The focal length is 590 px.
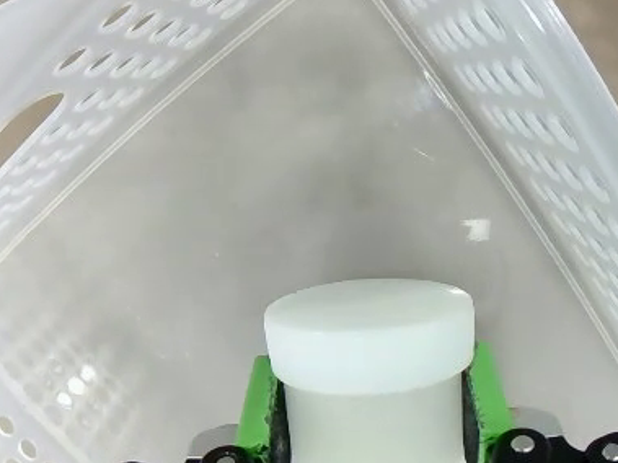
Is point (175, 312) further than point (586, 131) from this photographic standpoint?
Yes

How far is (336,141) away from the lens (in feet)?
0.528

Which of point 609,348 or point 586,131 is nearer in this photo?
point 586,131

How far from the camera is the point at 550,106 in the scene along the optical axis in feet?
0.306

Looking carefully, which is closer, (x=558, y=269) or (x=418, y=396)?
(x=418, y=396)

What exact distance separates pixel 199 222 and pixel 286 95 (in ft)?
0.147

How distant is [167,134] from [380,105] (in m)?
0.061

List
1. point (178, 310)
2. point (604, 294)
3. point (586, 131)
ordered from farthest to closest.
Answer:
point (178, 310)
point (604, 294)
point (586, 131)

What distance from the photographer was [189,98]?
160mm

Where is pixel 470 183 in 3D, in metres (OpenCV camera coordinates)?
(0.045, -0.014, 0.162)

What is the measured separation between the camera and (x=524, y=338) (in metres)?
0.176

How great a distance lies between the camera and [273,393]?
134 mm

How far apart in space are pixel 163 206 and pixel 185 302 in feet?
0.101

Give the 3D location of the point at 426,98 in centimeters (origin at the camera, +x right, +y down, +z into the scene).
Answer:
(3.2, -3.6, 15.6)

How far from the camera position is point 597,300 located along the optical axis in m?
0.164

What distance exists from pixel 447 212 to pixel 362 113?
3.7cm

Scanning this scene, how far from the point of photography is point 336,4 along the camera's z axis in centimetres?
15.0

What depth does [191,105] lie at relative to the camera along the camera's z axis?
161mm

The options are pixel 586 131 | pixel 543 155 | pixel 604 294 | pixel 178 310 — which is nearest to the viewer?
pixel 586 131

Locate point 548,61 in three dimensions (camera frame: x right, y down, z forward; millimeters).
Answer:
(37, -26, 84)

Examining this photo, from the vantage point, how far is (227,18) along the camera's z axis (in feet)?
0.460

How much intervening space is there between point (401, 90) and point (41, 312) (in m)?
0.136
